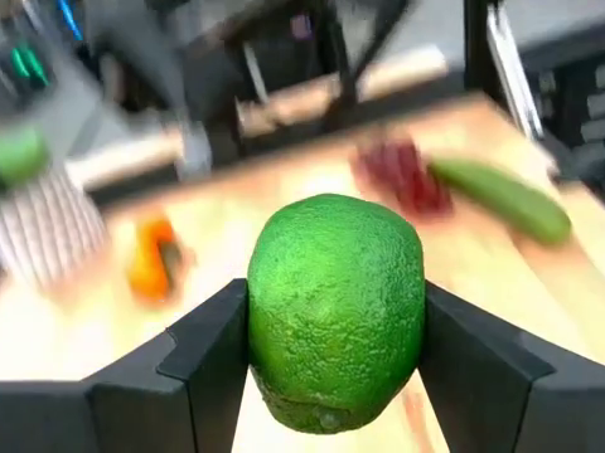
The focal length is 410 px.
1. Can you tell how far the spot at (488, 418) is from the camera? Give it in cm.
Close to 6.8 cm.
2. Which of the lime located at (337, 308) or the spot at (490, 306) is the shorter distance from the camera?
The closer one is the lime located at (337, 308).
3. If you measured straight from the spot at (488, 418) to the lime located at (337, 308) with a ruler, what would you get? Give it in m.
My estimate is 0.032 m.
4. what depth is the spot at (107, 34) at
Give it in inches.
It's roughly 7.1 in from the lens.
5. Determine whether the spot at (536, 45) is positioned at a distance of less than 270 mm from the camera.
no
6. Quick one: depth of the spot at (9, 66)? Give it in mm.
Somewhere near 4059 mm.
